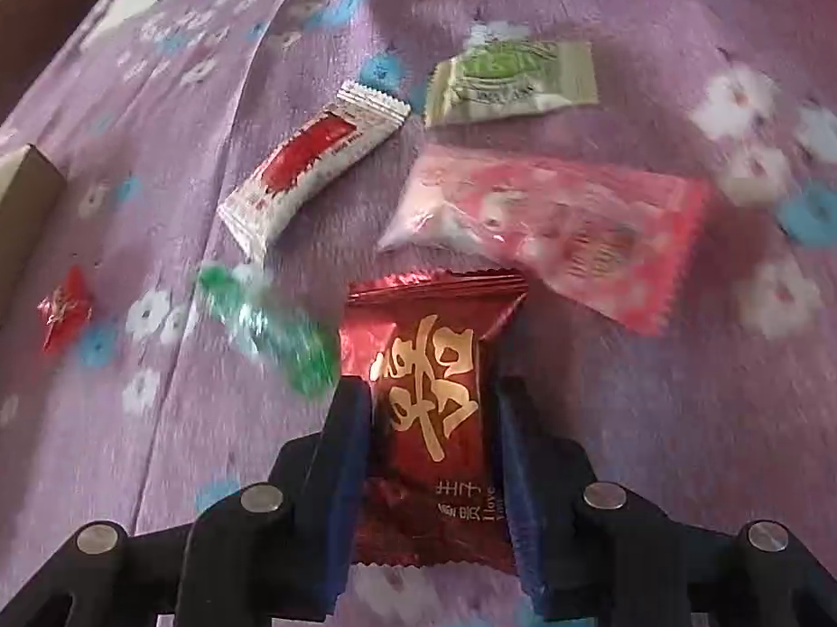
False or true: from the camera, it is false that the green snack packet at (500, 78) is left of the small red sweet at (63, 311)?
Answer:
True
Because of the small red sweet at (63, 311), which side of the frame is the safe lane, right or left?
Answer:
Right
